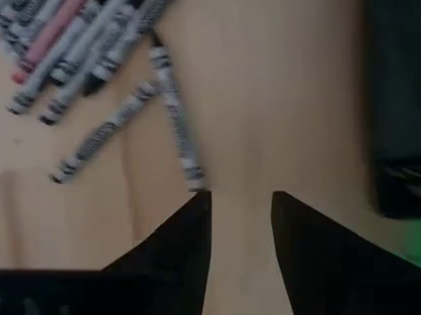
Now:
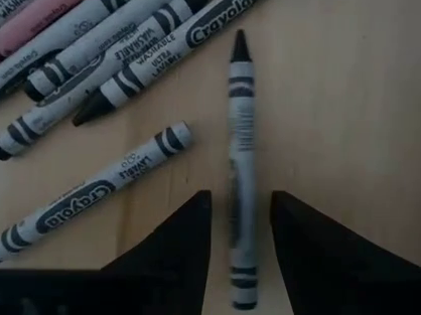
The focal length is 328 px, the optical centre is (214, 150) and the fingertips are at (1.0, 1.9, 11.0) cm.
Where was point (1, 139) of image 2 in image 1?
[45, 112]
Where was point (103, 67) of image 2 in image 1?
[91, 59]
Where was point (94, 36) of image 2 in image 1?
[82, 41]
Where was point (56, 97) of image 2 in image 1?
[70, 81]
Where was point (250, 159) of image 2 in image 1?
[180, 103]
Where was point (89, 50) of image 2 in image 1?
[82, 50]
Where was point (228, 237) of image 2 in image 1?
[178, 152]
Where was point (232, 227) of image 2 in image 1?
[181, 146]
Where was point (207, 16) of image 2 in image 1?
[145, 12]
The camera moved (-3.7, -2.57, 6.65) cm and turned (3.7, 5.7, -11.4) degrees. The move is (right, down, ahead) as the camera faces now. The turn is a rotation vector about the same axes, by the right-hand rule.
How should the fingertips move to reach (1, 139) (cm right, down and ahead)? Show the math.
Same point in image 1: (45, 112)
Lens distortion: small
With the camera's turn undone = (45, 112) rotated by (-3.7, -5.7, 11.4) degrees = (13, 94)
Shift in y = 94 − 139 = -45 px
Pixels from centre = 94 − 150 = -56 px
Depth = (focal length × move down − pixels from centre × move ahead) ÷ shift = (328 × (-2.57) − (-56) × 6.65) ÷ (-45) = (-842.96 − (-372.4)) ÷ (-45) = -470.56 ÷ (-45) = 10.5 cm
Right of the camera = (x − centre x) × depth ÷ focal length = (1 − 214) × 10.5 ÷ 328 = -6.8 cm
Down from the camera = (y − centre y) × depth ÷ focal length = (139 − 150) × 10.5 ÷ 328 = -0.4 cm
From the fingertips = (right, down, depth) − fingertips = (-6.8, -0.4, 10.5) − (1.0, 1.9, 11.0) = (-7.8, -2.3, -0.5) cm
Would closing now pinch that exact spot? no
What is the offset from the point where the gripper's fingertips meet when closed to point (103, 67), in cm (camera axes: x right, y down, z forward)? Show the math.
Same point in image 1: (91, 59)
Lens distortion: small
With the camera's turn undone = (91, 59) rotated by (-3.7, -5.7, 11.4) degrees = (74, 52)
Shift in x = 74 − 103 = -29 px
Pixels from centre = 74 − 214 = -140 px
Depth = (focal length × move right − pixels from centre × move ahead) ÷ shift = (328 × (-3.7) − (-140) × 6.65) ÷ (-29) = (-1213.6 − (-931)) ÷ (-29) = -282.6 ÷ (-29) = 9.7 cm
Right of the camera = (x − centre x) × depth ÷ focal length = (103 − 214) × 9.7 ÷ 328 = -3.3 cm
Down from the camera = (y − centre y) × depth ÷ focal length = (67 − 150) × 9.7 ÷ 328 = -2.5 cm
From the fingertips = (right, down, depth) − fingertips = (-3.3, -2.5, 9.7) − (1.0, 1.9, 11.0) = (-4.3, -4.4, -1.3) cm
Would closing now pinch that exact spot? no
